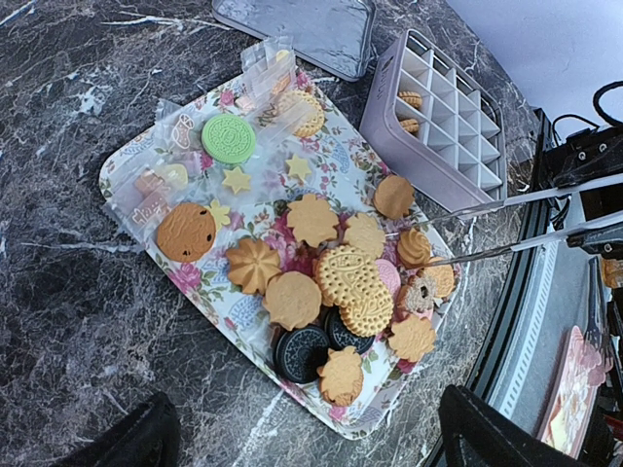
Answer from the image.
Moving the sprinkled cookie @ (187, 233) the greatest distance sideways to touch a side border, which border, left or right, would it touch?
Answer: right
Would the sprinkled cookie mostly fit inside a crop of the image's right half?
Answer: no
Pushing the gridded compartment box @ (453, 160) leftward: does that bring it nearer the image centre?
Answer: yes
